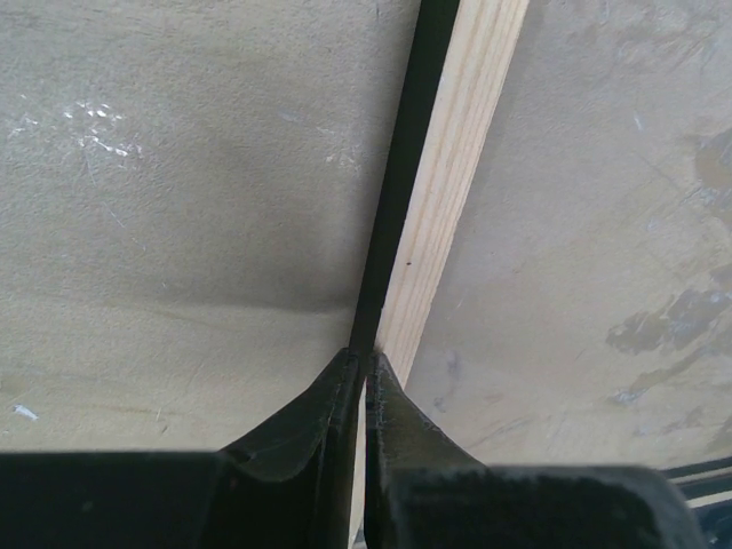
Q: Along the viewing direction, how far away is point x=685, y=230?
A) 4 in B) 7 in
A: B
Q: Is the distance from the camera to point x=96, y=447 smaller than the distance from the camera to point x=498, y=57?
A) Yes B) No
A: B
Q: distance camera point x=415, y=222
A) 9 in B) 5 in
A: B
